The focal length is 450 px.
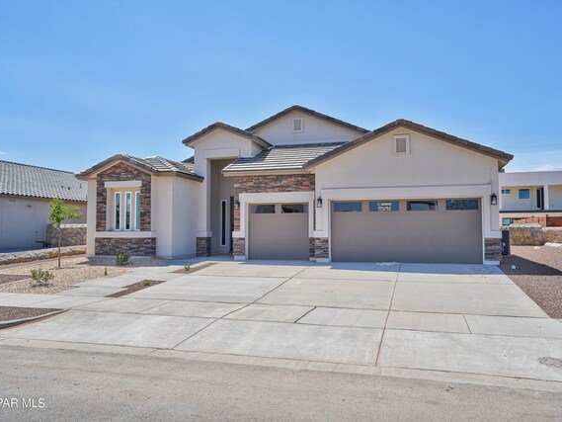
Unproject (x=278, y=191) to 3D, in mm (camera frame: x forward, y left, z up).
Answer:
(18823, 119, 833)

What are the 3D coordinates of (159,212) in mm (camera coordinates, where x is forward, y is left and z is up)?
(19482, 5239, -83)

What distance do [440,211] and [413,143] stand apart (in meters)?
2.71

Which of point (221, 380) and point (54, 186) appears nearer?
point (221, 380)

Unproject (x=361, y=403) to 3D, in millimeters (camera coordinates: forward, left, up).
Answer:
(4973, -905, -2149)

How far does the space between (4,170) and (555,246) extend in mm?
34122

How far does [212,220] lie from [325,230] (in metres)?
6.96

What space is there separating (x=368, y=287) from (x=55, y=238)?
71.0 ft

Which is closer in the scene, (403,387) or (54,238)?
(403,387)

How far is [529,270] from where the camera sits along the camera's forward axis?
14820 mm

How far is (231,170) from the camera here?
1914 centimetres

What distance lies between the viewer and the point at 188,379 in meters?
5.84

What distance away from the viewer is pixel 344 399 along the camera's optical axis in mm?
5103

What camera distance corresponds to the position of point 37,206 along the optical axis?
2782 centimetres

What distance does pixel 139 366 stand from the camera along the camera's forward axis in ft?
21.3

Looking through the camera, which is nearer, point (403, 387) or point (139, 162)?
point (403, 387)

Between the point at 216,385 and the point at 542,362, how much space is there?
15.0 ft

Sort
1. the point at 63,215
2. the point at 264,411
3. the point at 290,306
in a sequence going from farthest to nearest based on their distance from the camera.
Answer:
the point at 63,215 → the point at 290,306 → the point at 264,411

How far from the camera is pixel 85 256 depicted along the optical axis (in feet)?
70.6

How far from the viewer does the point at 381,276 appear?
13933 millimetres

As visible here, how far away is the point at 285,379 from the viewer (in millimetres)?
5817

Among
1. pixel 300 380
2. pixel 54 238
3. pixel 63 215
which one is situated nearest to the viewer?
pixel 300 380

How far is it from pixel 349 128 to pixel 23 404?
19639mm
